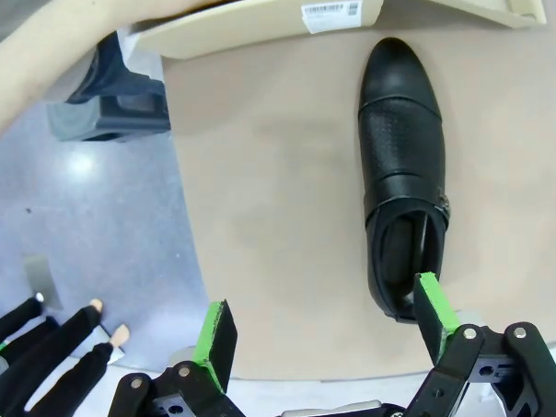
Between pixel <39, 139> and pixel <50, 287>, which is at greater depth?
pixel <50, 287>
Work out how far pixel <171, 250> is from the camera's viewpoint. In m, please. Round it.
1.5 metres
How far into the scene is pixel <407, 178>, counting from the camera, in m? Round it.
0.3 metres
